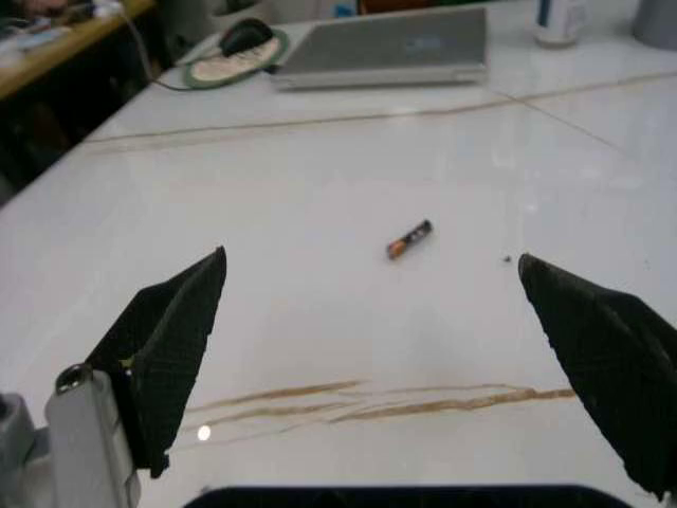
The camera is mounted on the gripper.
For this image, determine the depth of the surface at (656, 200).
26.7 cm.
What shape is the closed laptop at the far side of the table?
It is a flat, thin rectangular slab.
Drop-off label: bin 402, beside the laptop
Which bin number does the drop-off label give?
The label gives bin 402.
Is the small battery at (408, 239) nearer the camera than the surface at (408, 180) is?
Yes.
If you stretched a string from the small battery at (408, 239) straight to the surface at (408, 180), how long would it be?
7.6 cm.
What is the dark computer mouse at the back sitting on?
a green-edged oval mat
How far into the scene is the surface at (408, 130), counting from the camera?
39.2 cm.
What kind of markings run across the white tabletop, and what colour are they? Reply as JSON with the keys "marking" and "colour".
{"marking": "marble-like veins", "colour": "golden brown"}
